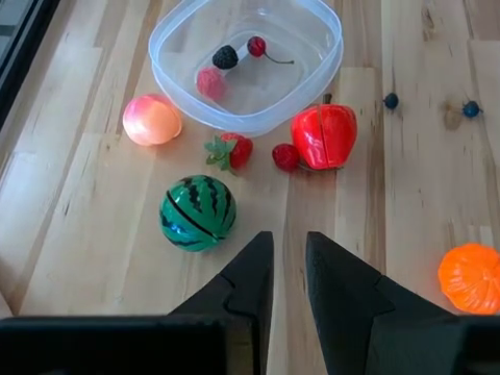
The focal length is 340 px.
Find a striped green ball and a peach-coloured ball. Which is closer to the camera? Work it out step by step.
Striped green ball: pixel (198, 213), depth: about 25.0 cm
Peach-coloured ball: pixel (151, 119), depth: about 30.9 cm
Comparison: 25.0 < 30.9
Answer: striped green ball
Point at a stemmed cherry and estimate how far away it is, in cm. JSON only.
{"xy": [257, 46], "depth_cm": 36.2}
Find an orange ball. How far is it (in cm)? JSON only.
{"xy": [477, 278], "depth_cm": 24.3}
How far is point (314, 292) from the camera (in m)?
0.094
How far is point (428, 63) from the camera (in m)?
0.352
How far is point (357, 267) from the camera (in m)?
0.079
